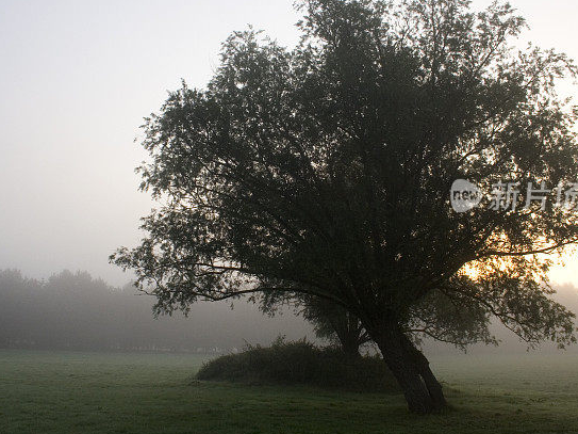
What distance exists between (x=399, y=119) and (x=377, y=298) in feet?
28.0

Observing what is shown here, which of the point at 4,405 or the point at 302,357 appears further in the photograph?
the point at 302,357

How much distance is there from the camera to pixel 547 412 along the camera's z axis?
26.5m

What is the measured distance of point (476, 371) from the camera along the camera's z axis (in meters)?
67.9

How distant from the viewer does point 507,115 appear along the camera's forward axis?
22.6 metres

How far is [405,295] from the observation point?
22.9 metres

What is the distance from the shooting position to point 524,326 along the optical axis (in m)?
25.8

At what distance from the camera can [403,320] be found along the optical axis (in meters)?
30.8

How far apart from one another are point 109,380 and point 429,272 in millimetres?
31581

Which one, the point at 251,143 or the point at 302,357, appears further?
the point at 302,357

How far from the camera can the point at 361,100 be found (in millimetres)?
22406

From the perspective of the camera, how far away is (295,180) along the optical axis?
24.0 meters

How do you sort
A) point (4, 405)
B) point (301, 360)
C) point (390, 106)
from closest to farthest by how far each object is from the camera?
point (390, 106) → point (4, 405) → point (301, 360)

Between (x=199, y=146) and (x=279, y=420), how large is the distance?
1265 cm

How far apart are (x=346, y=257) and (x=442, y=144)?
666 cm

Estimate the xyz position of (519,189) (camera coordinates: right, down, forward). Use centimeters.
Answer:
(985, -121, 2225)

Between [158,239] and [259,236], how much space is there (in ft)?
16.5

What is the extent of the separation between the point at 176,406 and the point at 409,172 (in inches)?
653

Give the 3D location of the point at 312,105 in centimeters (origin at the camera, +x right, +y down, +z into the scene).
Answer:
(105, -509, 2290)

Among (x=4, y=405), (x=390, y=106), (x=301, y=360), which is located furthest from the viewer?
(x=301, y=360)

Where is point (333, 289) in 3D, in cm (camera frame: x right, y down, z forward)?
(212, 346, 2474)

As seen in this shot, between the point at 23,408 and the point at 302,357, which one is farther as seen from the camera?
the point at 302,357

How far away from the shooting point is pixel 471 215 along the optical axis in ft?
73.8
